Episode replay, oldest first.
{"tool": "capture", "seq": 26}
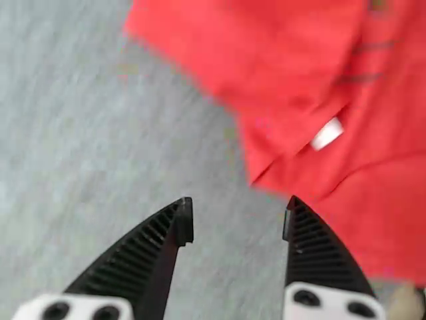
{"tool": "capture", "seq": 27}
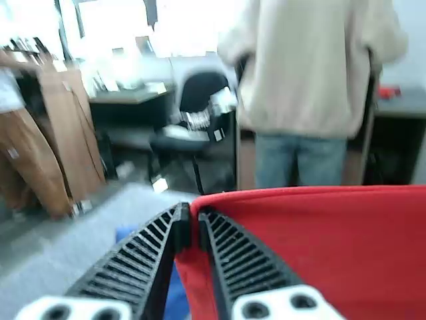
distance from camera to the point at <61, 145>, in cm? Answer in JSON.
{"answer_cm": 204.8}

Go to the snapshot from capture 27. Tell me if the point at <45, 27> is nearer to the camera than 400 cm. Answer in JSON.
{"answer": true}

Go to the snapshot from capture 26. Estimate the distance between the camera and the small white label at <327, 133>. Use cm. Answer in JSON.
{"answer_cm": 22.8}

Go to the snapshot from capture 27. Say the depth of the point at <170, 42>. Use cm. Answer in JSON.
{"answer_cm": 255.2}

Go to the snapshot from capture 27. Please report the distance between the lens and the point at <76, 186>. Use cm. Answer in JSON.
{"answer_cm": 220.2}

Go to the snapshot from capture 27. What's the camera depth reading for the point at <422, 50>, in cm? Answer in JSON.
{"answer_cm": 163.3}

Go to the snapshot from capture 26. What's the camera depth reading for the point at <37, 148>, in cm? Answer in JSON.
{"answer_cm": 23.1}

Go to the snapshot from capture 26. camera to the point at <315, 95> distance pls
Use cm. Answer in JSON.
{"answer_cm": 22.4}

